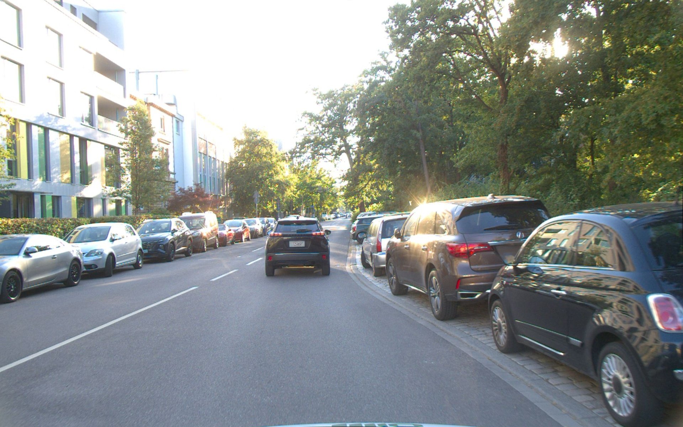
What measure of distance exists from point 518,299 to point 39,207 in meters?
32.6

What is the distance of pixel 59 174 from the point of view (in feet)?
114

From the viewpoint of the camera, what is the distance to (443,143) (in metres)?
35.9

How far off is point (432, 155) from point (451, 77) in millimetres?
19171

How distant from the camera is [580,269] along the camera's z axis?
187 inches

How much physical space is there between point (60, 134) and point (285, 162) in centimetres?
4463

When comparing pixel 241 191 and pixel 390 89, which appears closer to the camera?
pixel 390 89

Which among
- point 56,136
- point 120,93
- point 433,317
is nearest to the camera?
point 433,317

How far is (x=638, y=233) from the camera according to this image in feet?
13.8

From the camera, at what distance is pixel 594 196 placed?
573 inches

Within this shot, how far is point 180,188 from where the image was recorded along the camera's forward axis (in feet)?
175

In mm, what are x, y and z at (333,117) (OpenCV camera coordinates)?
(-1730, -11636, 75623)

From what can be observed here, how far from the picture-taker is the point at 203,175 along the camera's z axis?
67616mm

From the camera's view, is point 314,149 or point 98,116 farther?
point 314,149

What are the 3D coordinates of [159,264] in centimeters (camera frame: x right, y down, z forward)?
(-702, 196, 2144)

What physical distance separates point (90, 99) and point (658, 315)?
1629 inches

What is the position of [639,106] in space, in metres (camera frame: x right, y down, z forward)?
(5.01, -1.70, 9.85)

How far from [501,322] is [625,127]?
532 cm

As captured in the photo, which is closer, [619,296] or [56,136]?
[619,296]

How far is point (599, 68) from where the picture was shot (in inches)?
521

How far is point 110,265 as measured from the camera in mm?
17034

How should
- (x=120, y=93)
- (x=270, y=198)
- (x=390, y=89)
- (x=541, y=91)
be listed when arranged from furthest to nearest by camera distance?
1. (x=270, y=198)
2. (x=120, y=93)
3. (x=390, y=89)
4. (x=541, y=91)

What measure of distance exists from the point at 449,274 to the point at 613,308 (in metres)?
3.81
